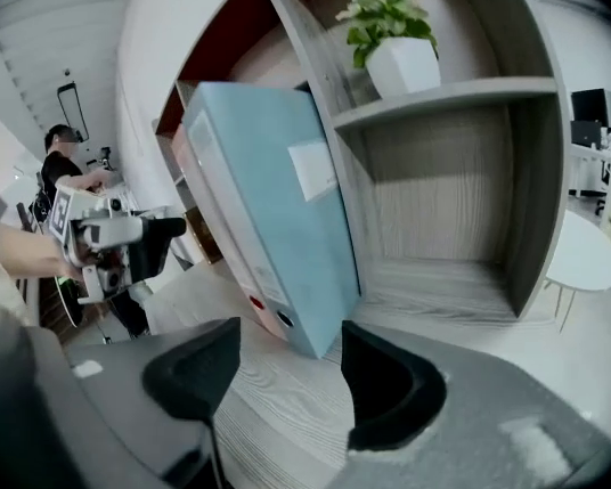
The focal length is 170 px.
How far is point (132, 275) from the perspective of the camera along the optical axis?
0.17m

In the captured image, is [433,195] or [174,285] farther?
[174,285]

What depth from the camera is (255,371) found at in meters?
0.22

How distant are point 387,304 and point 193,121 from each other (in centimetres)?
35.1

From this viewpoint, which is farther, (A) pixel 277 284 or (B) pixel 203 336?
(A) pixel 277 284

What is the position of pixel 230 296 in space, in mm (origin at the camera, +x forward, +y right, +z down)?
(406, -189, 136)

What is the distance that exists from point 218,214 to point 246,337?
23.3 cm

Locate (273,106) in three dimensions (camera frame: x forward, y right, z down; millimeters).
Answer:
(136, -29, -133)

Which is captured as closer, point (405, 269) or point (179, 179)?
point (405, 269)

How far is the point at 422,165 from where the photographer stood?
0.25 m

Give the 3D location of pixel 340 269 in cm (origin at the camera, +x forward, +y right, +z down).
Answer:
(24.0, 4.9, 3.5)

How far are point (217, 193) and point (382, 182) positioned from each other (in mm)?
284

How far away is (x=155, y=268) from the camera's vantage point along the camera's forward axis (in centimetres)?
19.1

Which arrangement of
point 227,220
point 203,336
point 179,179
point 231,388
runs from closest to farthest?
point 203,336, point 227,220, point 231,388, point 179,179

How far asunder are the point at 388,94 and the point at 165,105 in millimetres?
547

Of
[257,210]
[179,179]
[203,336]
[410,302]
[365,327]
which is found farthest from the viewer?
[179,179]

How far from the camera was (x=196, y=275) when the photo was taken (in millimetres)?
569

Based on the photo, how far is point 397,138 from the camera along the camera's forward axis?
24.6 centimetres

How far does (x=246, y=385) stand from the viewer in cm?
20.2

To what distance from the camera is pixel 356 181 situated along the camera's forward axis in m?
0.23

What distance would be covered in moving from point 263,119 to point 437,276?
36.0 centimetres

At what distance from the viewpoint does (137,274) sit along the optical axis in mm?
174

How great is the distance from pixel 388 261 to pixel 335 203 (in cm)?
22.2
